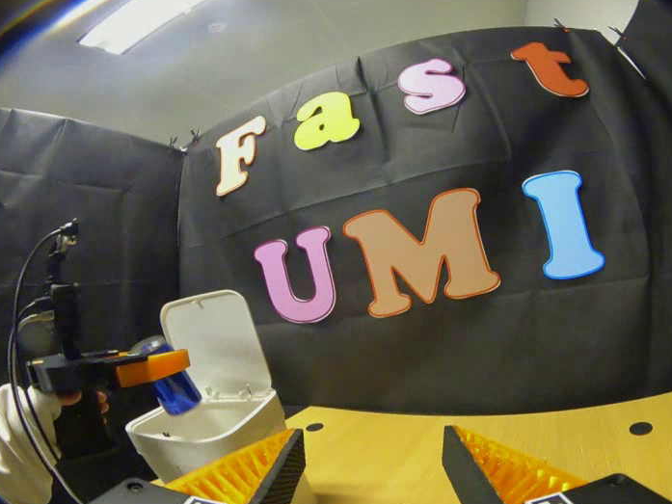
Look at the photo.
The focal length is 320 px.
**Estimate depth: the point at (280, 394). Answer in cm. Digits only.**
99.0

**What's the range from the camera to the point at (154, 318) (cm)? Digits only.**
106.5

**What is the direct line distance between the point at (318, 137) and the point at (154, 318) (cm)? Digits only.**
94.5

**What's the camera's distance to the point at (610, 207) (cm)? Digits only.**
53.1

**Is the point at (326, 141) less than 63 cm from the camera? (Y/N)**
N

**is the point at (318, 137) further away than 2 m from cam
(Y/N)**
N

